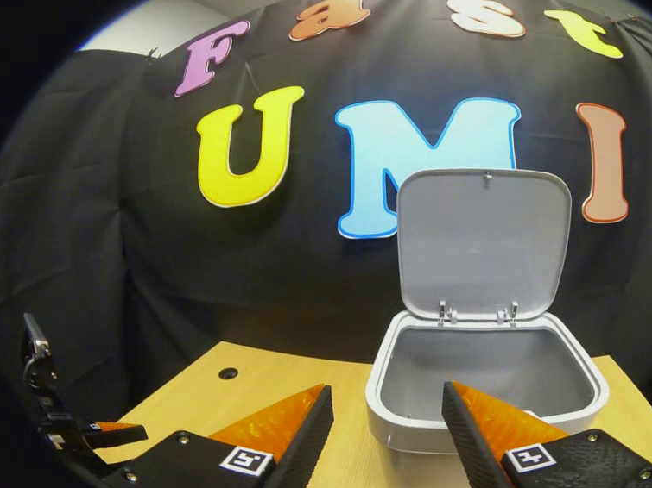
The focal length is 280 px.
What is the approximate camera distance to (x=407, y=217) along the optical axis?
0.270 m

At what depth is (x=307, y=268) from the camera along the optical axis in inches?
22.34

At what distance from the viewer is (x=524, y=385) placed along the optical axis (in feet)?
0.810

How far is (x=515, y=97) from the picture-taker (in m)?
0.365

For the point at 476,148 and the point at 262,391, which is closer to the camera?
the point at 476,148

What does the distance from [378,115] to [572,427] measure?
0.566 m

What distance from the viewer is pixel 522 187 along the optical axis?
215 millimetres

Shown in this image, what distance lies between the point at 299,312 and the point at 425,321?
14.31 inches

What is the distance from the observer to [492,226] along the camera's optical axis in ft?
0.787

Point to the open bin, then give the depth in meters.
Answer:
[487,359], 0.276 meters

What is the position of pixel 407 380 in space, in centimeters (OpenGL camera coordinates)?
(10.0, -20.6, -31.4)

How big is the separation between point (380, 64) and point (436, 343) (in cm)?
59.5

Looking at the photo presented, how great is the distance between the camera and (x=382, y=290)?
518mm

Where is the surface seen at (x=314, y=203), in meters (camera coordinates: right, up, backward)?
(-0.024, 0.090, -0.534)

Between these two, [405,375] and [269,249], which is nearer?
[405,375]

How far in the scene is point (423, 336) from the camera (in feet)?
0.965

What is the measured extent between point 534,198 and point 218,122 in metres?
0.676

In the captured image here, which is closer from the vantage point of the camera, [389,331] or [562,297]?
[389,331]
